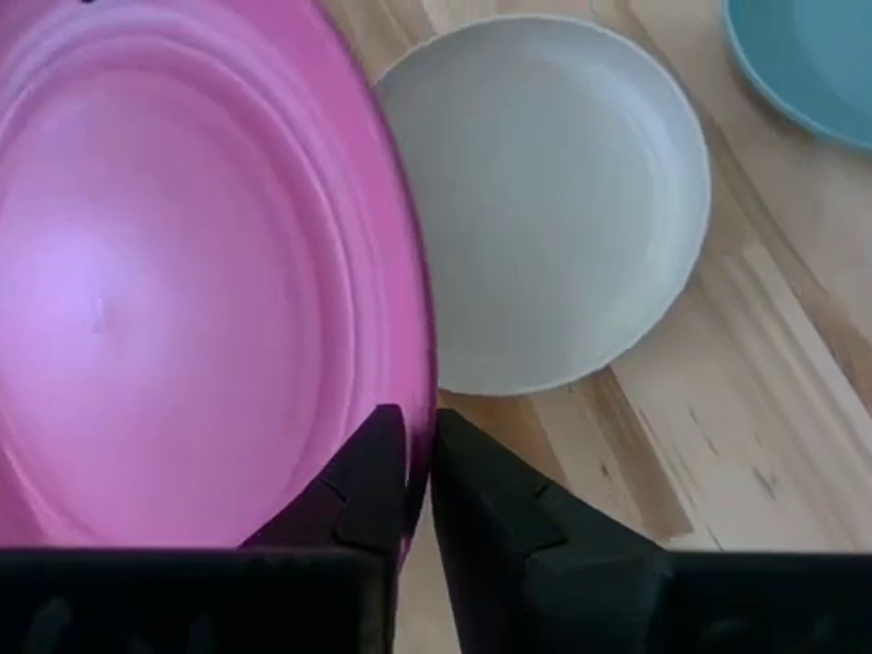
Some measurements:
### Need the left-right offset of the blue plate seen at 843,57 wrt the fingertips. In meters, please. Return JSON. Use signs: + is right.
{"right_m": 0.214}

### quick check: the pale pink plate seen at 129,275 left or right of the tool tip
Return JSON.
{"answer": "left"}

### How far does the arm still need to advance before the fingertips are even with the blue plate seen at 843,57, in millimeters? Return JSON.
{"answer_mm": 208}

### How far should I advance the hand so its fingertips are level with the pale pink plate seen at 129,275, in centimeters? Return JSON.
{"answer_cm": 4.0}

